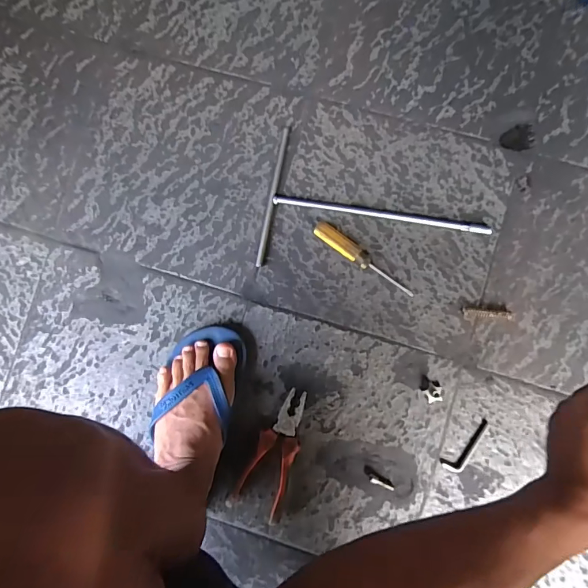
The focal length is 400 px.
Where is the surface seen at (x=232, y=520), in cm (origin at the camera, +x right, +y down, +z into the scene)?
(-8.3, 30.5, 54.1)

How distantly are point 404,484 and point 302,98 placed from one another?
545 mm

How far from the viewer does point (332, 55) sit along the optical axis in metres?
0.567

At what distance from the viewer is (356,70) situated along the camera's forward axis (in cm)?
56.3

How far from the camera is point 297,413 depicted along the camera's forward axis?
0.530 metres

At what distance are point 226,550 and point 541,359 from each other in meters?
0.488

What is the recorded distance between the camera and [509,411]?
1.741 feet

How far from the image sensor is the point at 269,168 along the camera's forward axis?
22.11 inches

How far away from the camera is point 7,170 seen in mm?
580

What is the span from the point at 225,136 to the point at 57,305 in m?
0.338

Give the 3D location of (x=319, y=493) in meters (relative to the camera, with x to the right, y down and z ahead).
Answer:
(0.033, 0.265, 0.536)

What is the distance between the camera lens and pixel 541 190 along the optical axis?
54.2 cm

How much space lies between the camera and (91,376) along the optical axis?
1.833 feet

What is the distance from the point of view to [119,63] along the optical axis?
22.76 inches

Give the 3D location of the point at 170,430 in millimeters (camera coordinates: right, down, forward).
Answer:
(-152, 168, 493)

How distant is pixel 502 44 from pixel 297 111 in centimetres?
29.5

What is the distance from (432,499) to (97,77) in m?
0.749

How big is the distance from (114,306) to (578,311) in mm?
626
